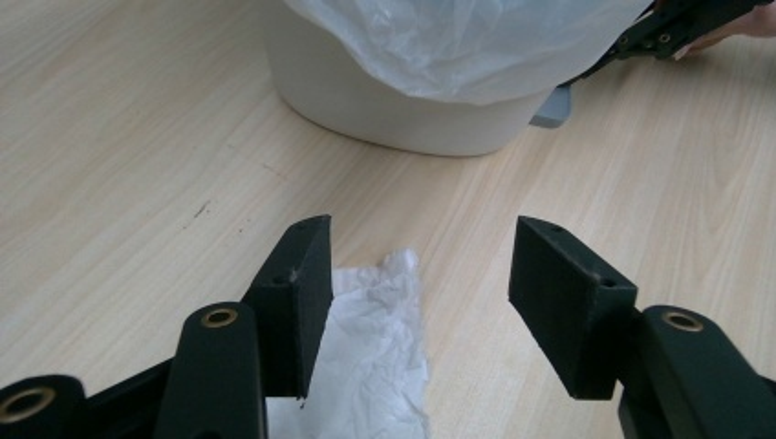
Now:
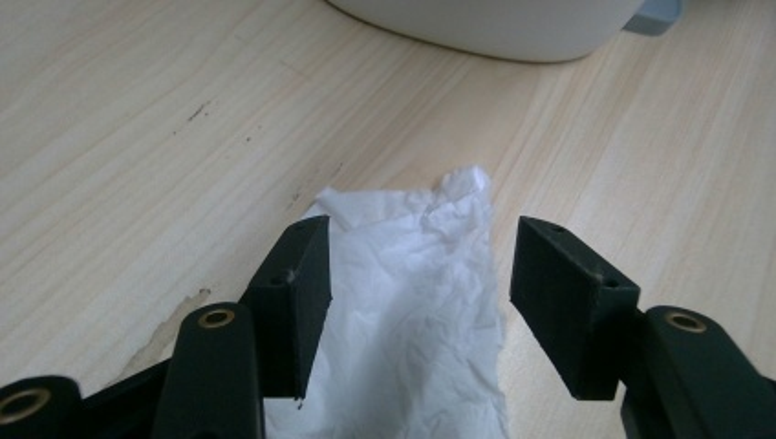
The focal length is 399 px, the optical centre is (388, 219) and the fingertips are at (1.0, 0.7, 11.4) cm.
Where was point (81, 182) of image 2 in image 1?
[117, 270]
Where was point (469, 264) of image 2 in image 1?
[404, 321]
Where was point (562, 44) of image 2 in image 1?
[481, 139]
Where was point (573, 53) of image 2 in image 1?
[490, 147]
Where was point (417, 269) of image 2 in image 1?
[365, 327]
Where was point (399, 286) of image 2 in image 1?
[353, 340]
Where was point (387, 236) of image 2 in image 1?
[343, 305]
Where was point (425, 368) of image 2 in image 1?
[371, 399]
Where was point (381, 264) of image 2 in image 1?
[339, 326]
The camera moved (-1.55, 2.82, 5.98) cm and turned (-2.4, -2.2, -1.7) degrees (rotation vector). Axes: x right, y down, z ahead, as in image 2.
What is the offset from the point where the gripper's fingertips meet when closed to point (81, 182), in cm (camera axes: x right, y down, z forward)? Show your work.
Match in image 1: (117, 270)
Lens distortion: small
Without the rotation = (117, 270) rotated by (2.4, 2.2, 1.7) degrees = (139, 244)
Parallax in y = 244 - 182 = 62 px
Pixels from centre = 244 - 219 = 25 px
Depth = (focal length · move down - pixels from centre · move ahead) / parallax = (399 · 2.82 - 25 · 5.98) / 62 = (1125.18 - 149.5) / 62 = 975.68 / 62 = 15.7 cm
Right of the camera = (x - centre x) · depth / focal length = (81 - 388) · 15.7 / 399 = -12.1 cm
Down from the camera = (y - centre y) · depth / focal length = (182 - 219) · 15.7 / 399 = -1.5 cm
From the fingertips = (right, down, depth) - fingertips = (-12.1, -1.5, 15.7) - (1.0, 0.7, 11.4) = (-13.1, -2.2, 4.3) cm
Would the fingertips close on that exact spot? no
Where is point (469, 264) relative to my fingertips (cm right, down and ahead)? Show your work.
Match in image 1: (404, 321)
Lens distortion: small
Without the rotation = (404, 321) rotated by (2.4, 2.2, 1.7) degrees = (416, 304)
Parallax in x = 416 - 469 = -53 px
Pixels from centre = 416 - 388 = 28 px
Depth = (focal length · move right - pixels from centre · move ahead) / parallax = (399 · (-1.55) - 28 · 5.98) / (-53) = (-618.45 - 167.44) / (-53) = -785.89 / (-53) = 14.8 cm
Right of the camera = (x - centre x) · depth / focal length = (469 - 388) · 14.8 / 399 = 3.0 cm
Down from the camera = (y - centre y) · depth / focal length = (264 - 219) · 14.8 / 399 = 1.7 cm
From the fingertips = (right, down, depth) - fingertips = (3.0, 1.7, 14.8) - (1.0, 0.7, 11.4) = (2.0, 1.0, 3.4) cm
Would the fingertips close on that exact spot? no
